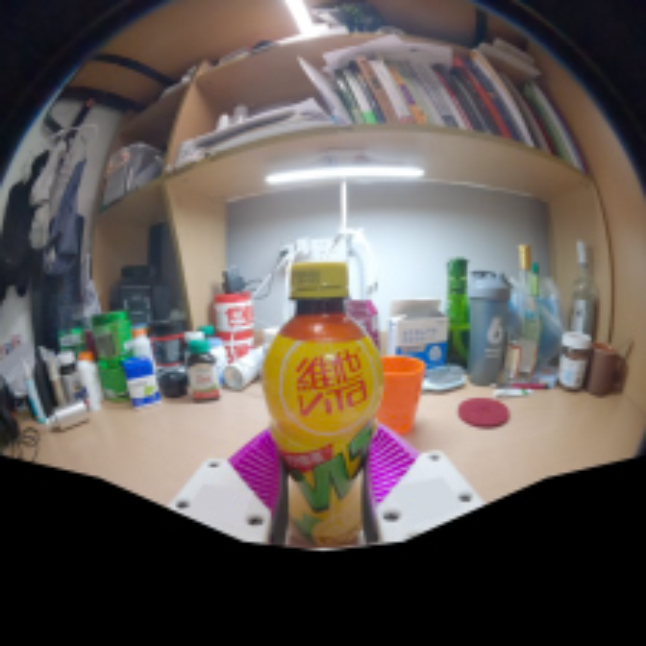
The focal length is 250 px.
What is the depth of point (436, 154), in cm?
36.9
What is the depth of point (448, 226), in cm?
66.0
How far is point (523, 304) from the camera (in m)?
0.365
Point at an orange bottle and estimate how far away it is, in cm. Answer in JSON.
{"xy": [321, 373], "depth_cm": 8.7}
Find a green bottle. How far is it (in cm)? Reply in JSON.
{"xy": [457, 269], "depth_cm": 48.0}
